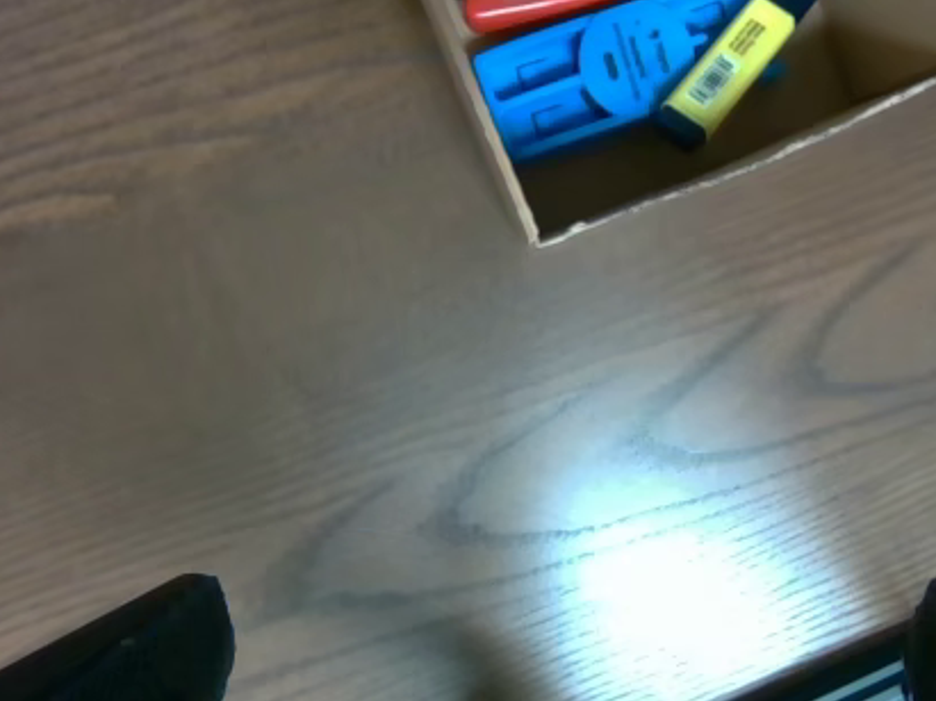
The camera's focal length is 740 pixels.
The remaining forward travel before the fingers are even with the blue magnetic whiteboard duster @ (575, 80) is 0.292 m.
